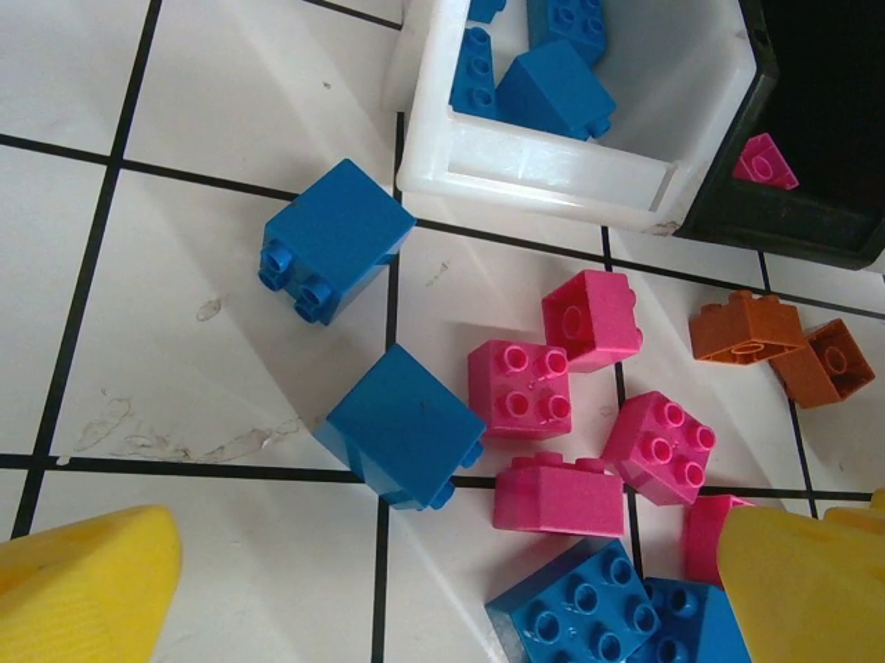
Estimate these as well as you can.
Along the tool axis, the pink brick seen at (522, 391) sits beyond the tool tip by 9cm.
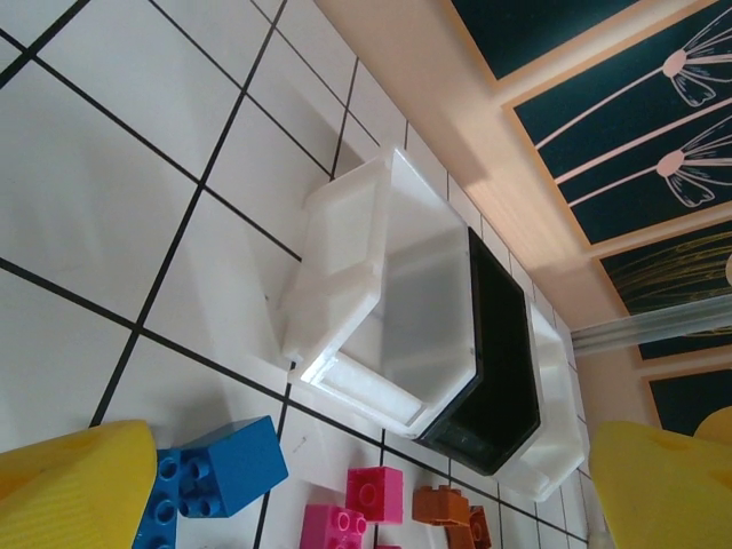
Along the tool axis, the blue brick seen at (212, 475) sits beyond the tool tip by 7cm.
